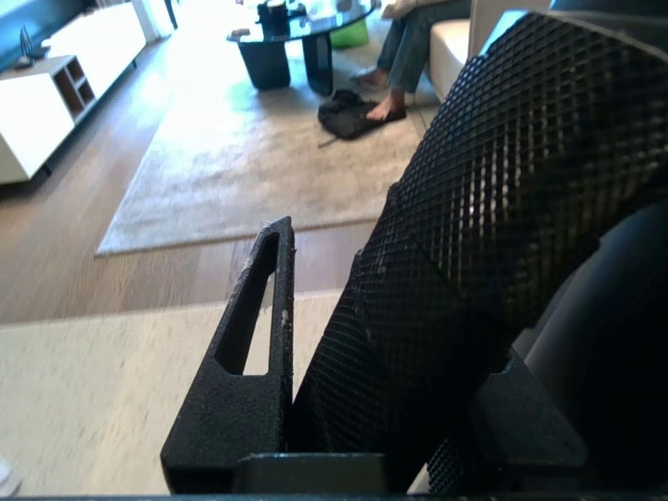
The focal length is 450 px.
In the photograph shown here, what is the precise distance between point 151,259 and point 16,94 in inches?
56.88

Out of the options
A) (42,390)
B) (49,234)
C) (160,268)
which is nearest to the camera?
(42,390)

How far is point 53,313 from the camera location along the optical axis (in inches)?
63.92

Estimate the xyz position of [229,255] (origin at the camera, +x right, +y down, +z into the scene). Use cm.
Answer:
(-41.1, 1.7, 172.3)

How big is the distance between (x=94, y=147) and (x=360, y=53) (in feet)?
5.773

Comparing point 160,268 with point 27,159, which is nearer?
point 160,268

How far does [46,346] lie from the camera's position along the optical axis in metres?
0.330

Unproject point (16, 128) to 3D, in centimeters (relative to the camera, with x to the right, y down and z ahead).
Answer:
(-165.7, -63.8, 220.1)

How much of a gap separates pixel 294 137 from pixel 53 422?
2.099m

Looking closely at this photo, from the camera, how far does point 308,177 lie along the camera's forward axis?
6.510 feet

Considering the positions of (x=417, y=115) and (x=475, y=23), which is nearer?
(x=475, y=23)

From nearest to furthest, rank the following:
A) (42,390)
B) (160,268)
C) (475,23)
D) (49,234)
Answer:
(42,390), (475,23), (160,268), (49,234)

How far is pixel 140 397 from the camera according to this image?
11.37 inches

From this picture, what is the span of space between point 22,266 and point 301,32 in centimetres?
171.1

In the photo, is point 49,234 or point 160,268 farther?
point 49,234

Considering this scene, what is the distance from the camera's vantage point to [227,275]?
1637 mm

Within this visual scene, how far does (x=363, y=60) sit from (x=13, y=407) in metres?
2.800

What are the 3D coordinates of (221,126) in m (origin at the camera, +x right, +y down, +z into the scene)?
(-0.647, -0.706, 2.510)

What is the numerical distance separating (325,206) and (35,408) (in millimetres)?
1564

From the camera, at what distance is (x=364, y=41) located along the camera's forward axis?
9.825 ft

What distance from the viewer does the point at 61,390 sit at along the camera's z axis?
0.986 feet

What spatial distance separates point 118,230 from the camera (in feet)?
6.381

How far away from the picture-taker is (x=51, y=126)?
2459mm
